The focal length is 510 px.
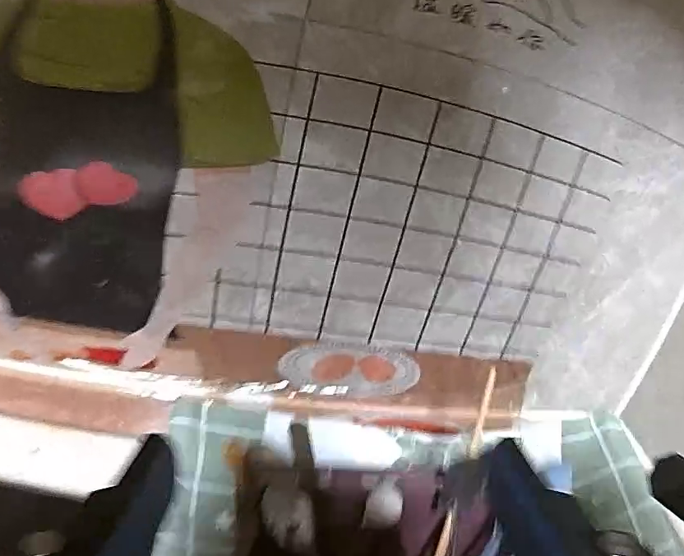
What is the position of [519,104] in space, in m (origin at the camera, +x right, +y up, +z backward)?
(0.122, 0.119, -0.318)

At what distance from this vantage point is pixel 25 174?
0.956 feet

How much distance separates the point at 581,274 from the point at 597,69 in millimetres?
170

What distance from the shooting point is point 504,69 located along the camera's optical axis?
0.305 m

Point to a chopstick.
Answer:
(482, 415)

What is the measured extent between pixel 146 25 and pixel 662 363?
0.534 meters

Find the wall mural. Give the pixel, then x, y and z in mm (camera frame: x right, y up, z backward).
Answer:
[409, 201], at (47, 53, -342)

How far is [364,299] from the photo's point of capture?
375 millimetres

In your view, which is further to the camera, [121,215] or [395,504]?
[121,215]

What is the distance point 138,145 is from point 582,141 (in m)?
0.311

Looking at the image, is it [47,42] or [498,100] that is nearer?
[47,42]

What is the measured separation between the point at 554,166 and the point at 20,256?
397 mm

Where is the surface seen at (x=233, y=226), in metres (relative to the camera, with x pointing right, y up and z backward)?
(-0.072, 0.035, -0.334)

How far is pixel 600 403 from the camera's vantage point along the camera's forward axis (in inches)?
18.64

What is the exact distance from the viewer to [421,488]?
0.292 metres

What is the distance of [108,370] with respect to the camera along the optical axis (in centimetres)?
37.2

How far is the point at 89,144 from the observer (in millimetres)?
291

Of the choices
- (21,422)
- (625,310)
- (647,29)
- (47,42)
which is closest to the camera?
(47,42)

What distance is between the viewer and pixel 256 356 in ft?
1.266
